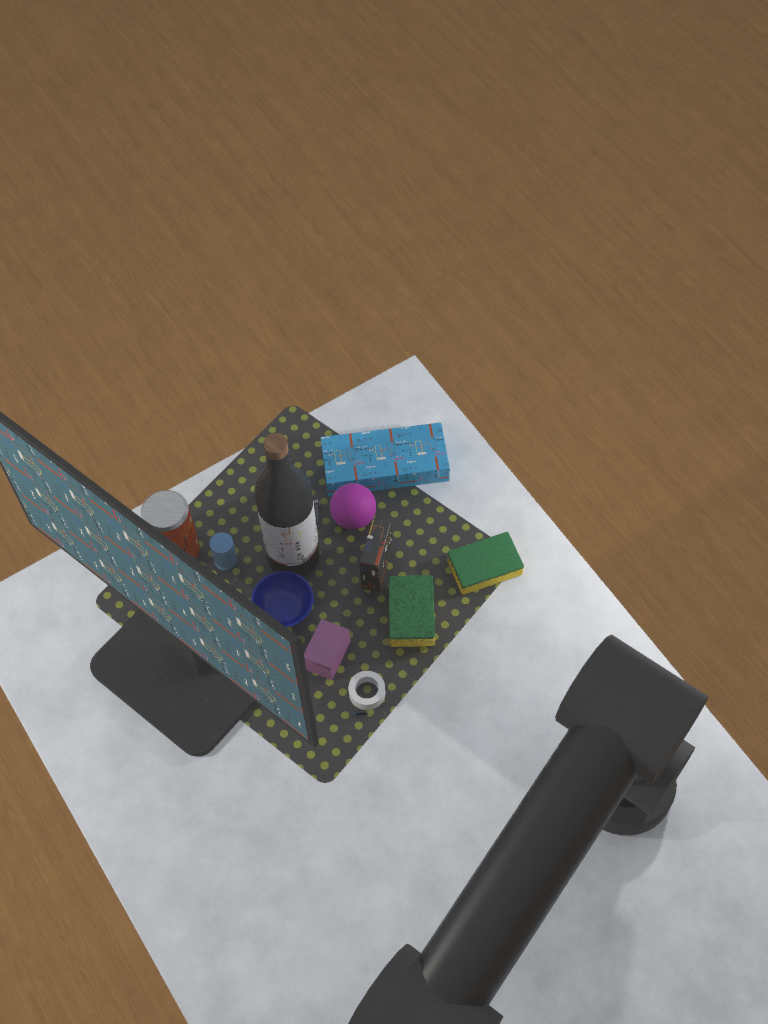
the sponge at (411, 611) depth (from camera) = 1.9 m
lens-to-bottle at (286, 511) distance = 1.8 m
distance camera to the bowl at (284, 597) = 1.9 m
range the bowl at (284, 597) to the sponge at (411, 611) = 0.2 m
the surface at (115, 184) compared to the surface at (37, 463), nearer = The surface at (37, 463)
